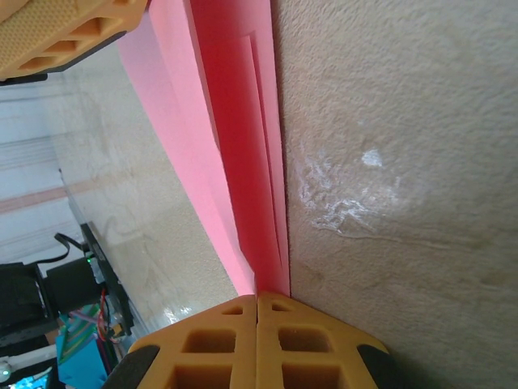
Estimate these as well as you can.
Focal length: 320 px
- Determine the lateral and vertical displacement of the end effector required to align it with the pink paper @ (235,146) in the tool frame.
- left 6 millimeters; up 46 millimeters
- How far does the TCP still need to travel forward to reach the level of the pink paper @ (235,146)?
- 10 millimeters
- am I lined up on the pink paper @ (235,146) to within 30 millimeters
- no
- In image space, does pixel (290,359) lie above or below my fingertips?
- below
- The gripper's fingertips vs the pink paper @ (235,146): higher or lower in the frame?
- lower
